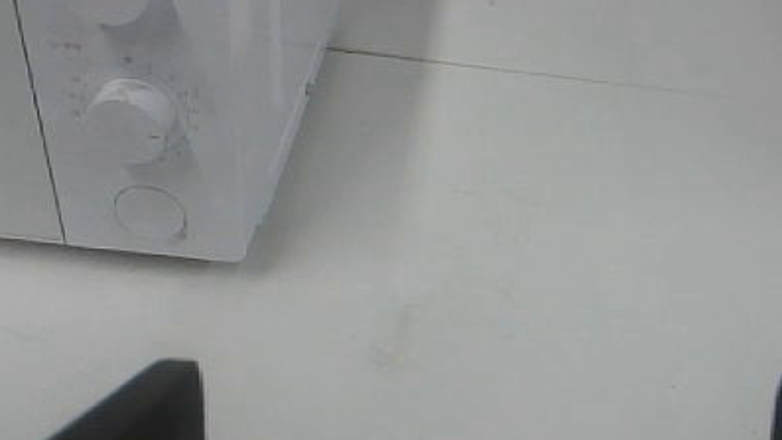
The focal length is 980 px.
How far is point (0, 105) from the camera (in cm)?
45.9
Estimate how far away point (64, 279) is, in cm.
51.3
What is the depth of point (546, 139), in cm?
64.7
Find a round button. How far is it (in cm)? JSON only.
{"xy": [150, 214], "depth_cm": 49.5}
